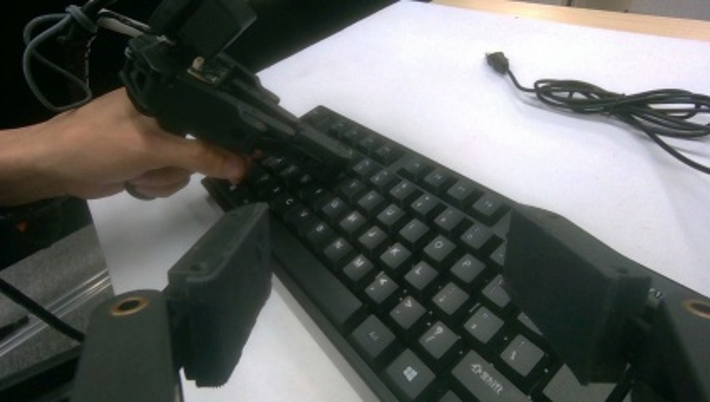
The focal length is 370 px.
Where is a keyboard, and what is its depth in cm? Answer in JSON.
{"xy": [387, 237], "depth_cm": 20.8}
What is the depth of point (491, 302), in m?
0.168
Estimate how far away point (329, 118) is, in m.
0.319
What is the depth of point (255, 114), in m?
0.218
